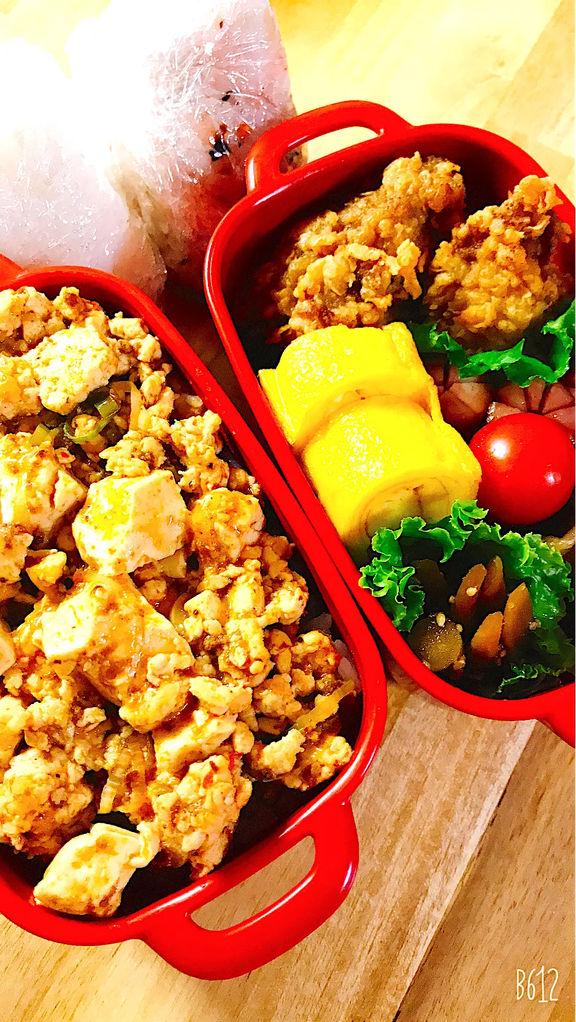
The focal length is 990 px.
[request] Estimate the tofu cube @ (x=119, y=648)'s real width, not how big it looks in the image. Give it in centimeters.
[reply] 2.0 centimeters
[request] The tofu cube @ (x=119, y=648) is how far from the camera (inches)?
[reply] 8.1 inches
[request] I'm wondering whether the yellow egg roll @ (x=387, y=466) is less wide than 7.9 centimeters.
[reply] yes
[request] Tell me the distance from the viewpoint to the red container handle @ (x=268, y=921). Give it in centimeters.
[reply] 20.8 centimeters
